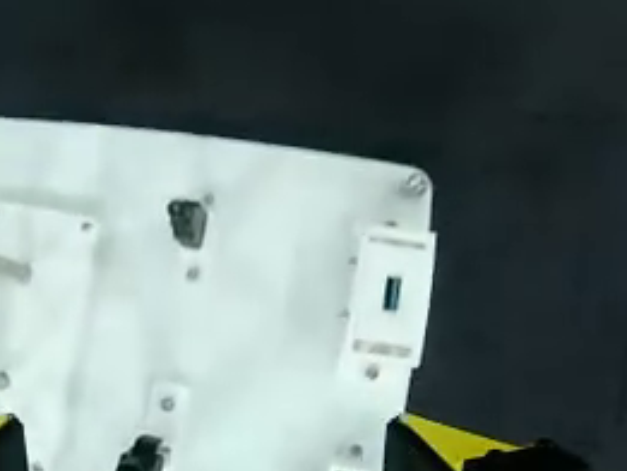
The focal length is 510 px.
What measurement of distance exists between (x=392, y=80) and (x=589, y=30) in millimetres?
132

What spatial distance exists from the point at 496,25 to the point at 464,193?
100 mm

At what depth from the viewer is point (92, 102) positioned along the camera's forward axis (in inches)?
8.91

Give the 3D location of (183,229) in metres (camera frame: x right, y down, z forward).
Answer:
(-0.045, -0.002, 0.175)

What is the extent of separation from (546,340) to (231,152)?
0.16 metres

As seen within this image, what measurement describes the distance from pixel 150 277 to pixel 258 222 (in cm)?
5.0

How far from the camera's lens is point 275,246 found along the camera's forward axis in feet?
0.68

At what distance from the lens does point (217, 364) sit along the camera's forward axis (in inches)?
7.66

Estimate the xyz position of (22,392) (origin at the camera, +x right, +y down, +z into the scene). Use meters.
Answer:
(-0.122, 0.068, 0.184)

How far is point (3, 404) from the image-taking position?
0.597 feet

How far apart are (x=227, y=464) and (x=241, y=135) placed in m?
0.14

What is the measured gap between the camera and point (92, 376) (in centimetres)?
19.1

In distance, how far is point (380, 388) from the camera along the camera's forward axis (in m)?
0.19

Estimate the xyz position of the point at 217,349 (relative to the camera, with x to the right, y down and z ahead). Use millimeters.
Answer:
(-37, 45, 196)

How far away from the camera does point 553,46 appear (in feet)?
0.79

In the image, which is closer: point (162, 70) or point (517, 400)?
point (517, 400)

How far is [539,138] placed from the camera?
228mm

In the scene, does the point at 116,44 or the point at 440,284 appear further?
the point at 116,44

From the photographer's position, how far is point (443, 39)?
239 mm

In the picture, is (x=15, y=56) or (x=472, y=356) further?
(x=15, y=56)

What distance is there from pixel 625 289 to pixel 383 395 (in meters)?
0.13
